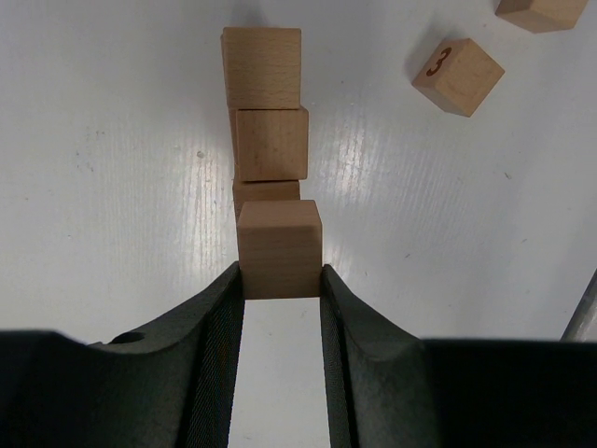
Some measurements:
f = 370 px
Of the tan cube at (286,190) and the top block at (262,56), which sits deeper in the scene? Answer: the tan cube
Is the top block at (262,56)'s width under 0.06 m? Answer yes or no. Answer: yes
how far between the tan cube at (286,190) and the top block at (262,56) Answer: 5.5 cm
